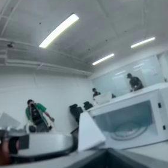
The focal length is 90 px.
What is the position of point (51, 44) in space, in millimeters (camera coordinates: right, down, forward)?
(-1373, -1660, 3853)

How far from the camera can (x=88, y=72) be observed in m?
5.769

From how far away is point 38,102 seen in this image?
3.036 m

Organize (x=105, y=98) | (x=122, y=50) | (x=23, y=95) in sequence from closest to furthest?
1. (x=105, y=98)
2. (x=23, y=95)
3. (x=122, y=50)

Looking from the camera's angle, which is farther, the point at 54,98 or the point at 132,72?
the point at 132,72

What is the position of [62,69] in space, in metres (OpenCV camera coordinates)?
(-0.997, -0.674, 4.270)

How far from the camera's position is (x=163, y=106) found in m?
0.241

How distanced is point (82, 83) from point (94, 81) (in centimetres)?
98.4

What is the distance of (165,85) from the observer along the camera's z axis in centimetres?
27.1

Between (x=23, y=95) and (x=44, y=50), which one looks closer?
(x=23, y=95)

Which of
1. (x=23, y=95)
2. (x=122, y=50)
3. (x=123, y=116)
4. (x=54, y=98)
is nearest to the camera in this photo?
(x=123, y=116)

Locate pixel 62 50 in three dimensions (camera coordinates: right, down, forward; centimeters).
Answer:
(-106.3, -161.5, 442.3)

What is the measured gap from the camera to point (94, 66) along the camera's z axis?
613.2 centimetres

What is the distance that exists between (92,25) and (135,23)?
6.758 ft

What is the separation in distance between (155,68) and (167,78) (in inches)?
37.25

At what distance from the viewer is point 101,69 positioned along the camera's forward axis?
5874mm

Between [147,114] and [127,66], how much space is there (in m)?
5.198

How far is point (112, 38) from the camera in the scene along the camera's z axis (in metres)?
4.584

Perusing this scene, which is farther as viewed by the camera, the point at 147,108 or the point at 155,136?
the point at 147,108

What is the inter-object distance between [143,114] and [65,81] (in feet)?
13.985

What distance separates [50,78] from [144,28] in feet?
16.552

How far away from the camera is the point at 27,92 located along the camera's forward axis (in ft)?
9.530

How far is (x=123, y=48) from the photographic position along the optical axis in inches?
202.19
